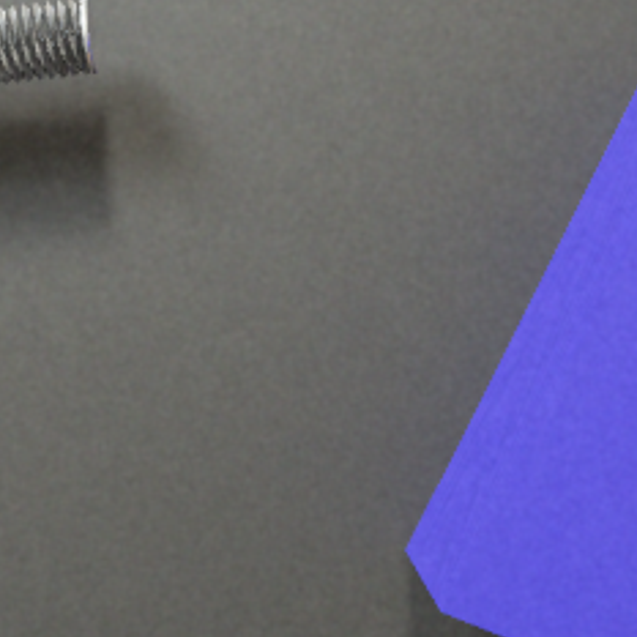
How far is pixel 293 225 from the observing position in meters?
0.133

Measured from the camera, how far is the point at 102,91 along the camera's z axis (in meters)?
0.127

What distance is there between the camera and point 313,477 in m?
0.138

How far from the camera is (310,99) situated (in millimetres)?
131

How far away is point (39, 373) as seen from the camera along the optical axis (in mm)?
130

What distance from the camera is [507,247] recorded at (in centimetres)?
13.7
